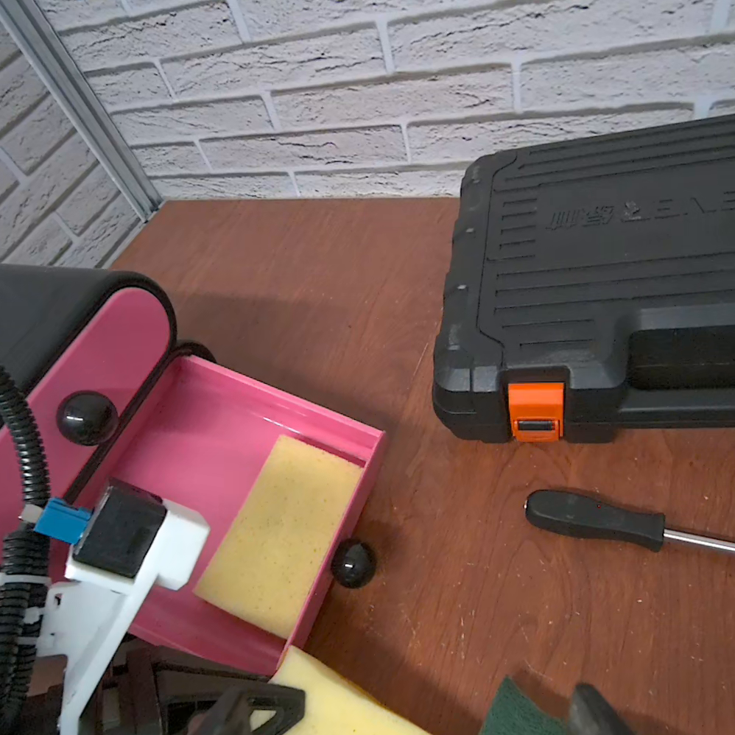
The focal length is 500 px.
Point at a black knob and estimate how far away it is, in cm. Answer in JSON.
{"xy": [85, 412], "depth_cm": 28.8}
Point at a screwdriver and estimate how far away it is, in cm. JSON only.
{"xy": [565, 513], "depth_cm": 32.5}
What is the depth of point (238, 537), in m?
0.34
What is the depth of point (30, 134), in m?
0.69
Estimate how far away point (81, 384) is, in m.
0.30
